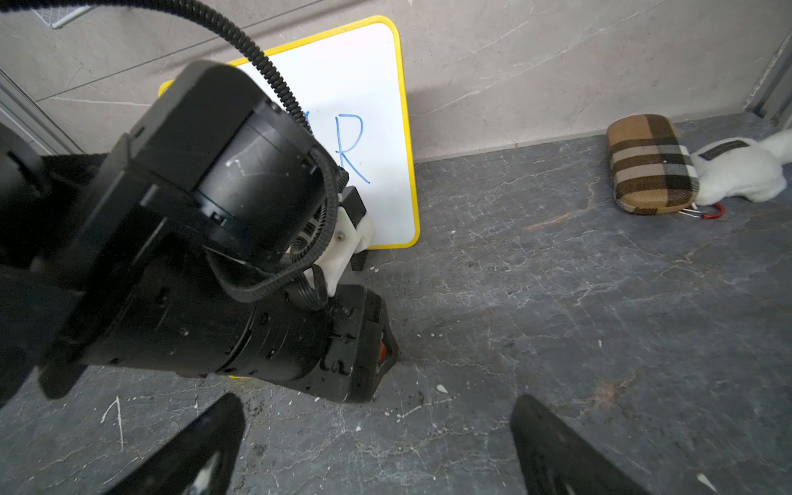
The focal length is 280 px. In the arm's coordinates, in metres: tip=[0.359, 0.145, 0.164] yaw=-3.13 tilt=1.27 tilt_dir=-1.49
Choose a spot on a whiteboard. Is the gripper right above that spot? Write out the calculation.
Whiteboard: pixel (342, 73)
Where the gripper would land: (434, 482)
Gap right in the picture: about -0.032 m
Gap up in the picture: about 0.270 m
Picture right, in the arm's axes = (cos(yaw), sin(yaw)) = (cos(-3.13), sin(-3.13)) = (-1.000, -0.012)
Picture up, in the arm's axes = (-sin(yaw), cos(yaw)) = (0.012, -1.000)
Move = gap right * picture right + gap up * picture up = -0.032 * (-1.000, -0.012) + 0.270 * (0.012, -1.000) = (0.035, -0.270) m
New position = tip + move = (0.359, 0.145) + (0.035, -0.270) = (0.394, -0.125) m
Length of the move = sqrt(0.035^2 + (-0.270)^2) = 0.272 m
Lined up (within 0.02 m)? 0.272 >= 0.02, so no
